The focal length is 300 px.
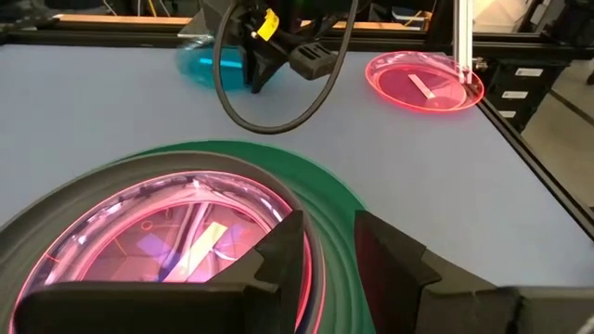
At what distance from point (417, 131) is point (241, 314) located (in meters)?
0.353

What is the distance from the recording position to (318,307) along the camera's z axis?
0.525ft

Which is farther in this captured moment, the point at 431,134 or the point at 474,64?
the point at 474,64

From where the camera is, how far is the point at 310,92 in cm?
40.8

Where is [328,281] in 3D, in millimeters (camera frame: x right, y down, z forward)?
(17, 66, 178)

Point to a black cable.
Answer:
(268, 129)

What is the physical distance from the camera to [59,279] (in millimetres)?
170

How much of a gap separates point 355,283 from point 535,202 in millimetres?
209

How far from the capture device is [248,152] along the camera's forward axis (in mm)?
248

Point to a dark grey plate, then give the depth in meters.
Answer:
(243, 164), 0.227 meters

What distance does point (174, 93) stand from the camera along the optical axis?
1.292 ft

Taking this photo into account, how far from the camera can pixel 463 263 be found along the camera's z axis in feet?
0.744

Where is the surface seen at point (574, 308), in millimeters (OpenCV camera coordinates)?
(32, 16, 35)

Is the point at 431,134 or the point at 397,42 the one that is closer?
the point at 431,134

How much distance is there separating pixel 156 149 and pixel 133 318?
23.5 cm

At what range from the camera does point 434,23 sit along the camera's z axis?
500mm

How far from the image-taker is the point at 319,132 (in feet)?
1.124

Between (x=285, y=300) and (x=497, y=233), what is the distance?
0.253 m

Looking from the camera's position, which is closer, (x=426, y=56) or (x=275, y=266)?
(x=275, y=266)
